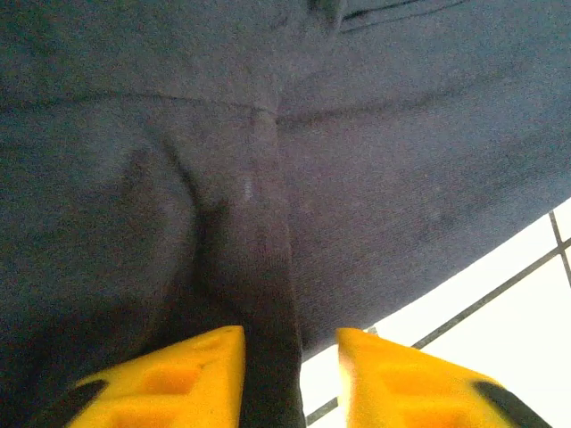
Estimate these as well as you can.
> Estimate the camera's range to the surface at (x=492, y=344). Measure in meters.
0.143 m from the camera.
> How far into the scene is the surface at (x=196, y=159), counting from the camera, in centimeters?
The surface at (x=196, y=159) sits about 9.9 cm away.
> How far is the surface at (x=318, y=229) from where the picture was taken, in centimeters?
I'd estimate 11.5 cm.
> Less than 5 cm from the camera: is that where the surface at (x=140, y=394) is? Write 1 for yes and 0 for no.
0
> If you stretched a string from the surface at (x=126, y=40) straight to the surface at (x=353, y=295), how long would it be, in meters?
About 0.101 m.
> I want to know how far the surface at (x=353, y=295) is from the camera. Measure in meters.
Maybe 0.117 m.
